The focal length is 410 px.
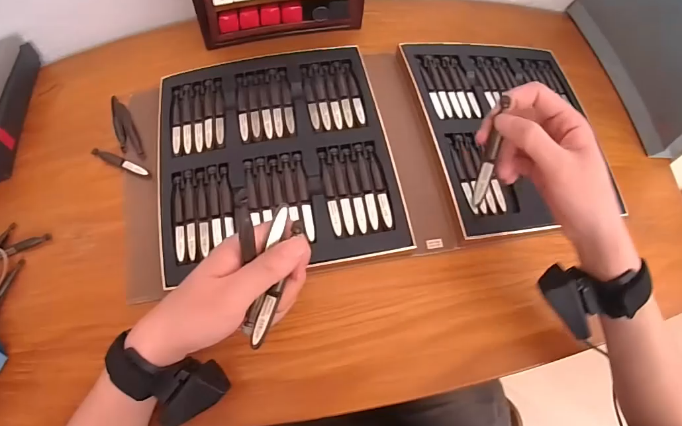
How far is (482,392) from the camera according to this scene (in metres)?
0.50

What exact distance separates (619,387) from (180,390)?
15.00 inches

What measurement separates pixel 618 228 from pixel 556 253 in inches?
5.80

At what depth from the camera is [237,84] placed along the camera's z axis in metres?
0.41

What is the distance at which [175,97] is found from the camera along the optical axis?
404 mm

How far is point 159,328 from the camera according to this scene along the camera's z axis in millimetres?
244

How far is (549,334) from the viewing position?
353 mm

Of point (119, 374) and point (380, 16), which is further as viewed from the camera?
point (380, 16)

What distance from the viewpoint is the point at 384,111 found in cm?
41.6

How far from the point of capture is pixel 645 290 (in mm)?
245

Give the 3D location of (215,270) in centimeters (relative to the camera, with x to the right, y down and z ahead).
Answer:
(-8.0, 3.6, 25.1)

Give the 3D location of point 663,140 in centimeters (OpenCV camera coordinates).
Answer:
(45.5, -12.3, 43.8)

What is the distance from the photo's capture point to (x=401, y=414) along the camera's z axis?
0.47m

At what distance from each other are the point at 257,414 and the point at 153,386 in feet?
0.31

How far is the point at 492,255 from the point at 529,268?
4.6 centimetres

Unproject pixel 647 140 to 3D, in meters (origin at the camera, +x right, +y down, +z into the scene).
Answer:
(0.430, -0.119, 0.450)

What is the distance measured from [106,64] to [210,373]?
42.7 cm

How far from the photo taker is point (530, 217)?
0.38 m

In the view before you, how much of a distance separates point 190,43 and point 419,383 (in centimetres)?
47.2
